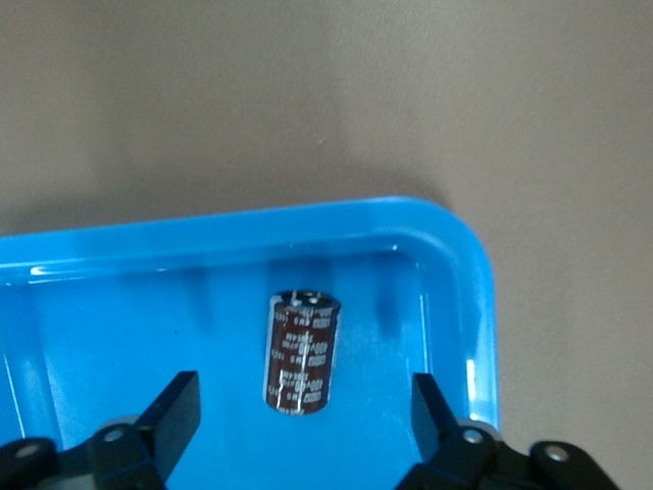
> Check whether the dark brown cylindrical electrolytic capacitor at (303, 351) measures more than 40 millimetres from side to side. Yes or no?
no
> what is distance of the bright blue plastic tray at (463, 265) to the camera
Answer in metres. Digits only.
0.144
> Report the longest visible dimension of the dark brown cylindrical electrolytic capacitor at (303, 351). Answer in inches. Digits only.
2.1
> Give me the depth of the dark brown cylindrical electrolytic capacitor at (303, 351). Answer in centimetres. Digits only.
15.8
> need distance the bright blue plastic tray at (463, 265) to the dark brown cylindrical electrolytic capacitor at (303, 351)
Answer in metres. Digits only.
0.070
